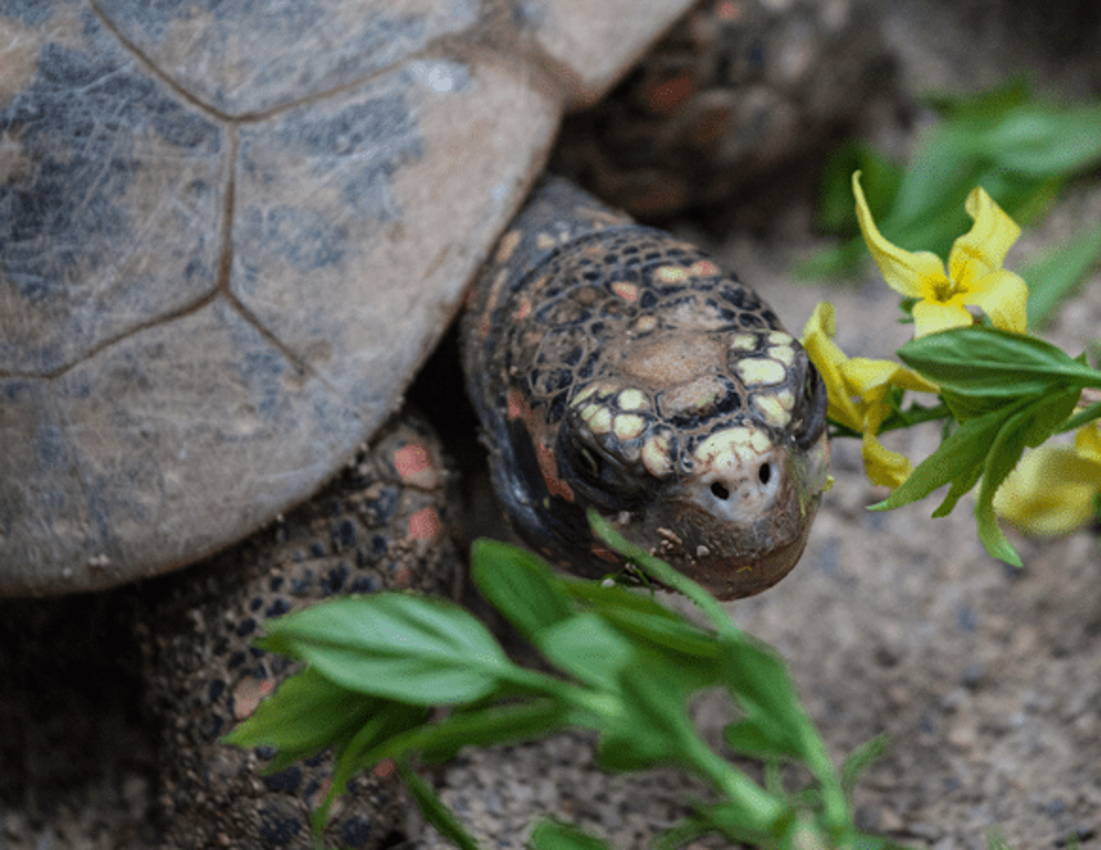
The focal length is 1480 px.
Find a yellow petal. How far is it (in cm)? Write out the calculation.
Location: (894, 257)
Opposite edges: (852, 176), (924, 291)
Span in pixels = sqrt((924 - 852)^2 + (291 - 176)^2) = 136 px
Actual span ≈ 1.7 cm
Distance from the camera = focal length * actual span / span in pixels = 1480 * 1.7 / 136 = 18.5 cm
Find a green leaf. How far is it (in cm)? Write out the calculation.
Location: (395, 648)
Opposite edges: (269, 628), (522, 671)
Span in pixels = sqrt((522 - 269)^2 + (671 - 628)^2) = 257 px
Actual span ≈ 2.6 cm
Distance from the camera = focal length * actual span / span in pixels = 1480 * 2.6 / 257 = 15.0 cm
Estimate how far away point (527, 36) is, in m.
0.231
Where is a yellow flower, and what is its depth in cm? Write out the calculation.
Location: (860, 393)
Opposite edges: (816, 306), (903, 480)
Span in pixels = sqrt((903 - 816)^2 + (480 - 306)^2) = 195 px
Actual span ≈ 2.5 cm
Distance from the camera = focal length * actual span / span in pixels = 1480 * 2.5 / 195 = 19.0 cm
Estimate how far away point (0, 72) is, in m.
0.207
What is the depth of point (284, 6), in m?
0.217
